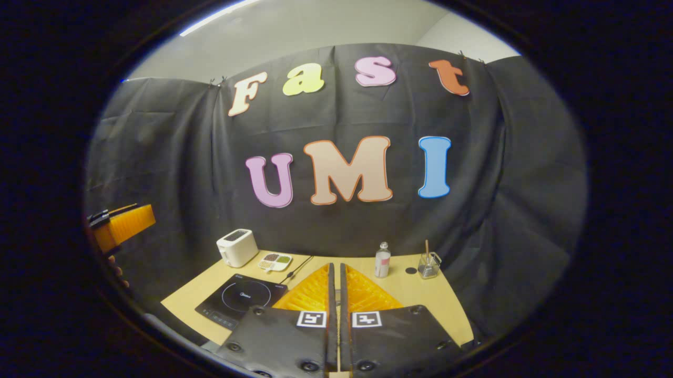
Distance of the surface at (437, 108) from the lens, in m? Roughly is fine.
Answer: 0.57m
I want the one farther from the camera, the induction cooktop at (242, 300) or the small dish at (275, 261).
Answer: the small dish
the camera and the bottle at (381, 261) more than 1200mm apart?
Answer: no
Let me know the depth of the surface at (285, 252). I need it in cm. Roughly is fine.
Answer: 86cm
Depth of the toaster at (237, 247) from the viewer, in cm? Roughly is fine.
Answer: 68cm
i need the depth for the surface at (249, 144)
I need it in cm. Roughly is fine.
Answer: 74cm
